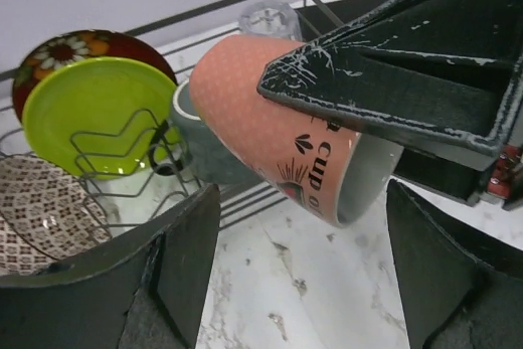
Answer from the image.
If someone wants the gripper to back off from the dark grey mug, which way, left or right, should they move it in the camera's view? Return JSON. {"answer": "right"}
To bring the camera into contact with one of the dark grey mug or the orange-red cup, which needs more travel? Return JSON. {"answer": "the dark grey mug"}
